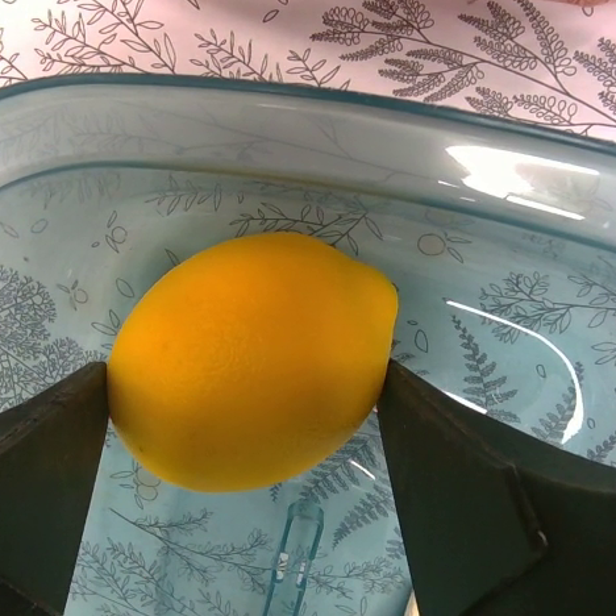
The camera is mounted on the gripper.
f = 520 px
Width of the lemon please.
2.6in.
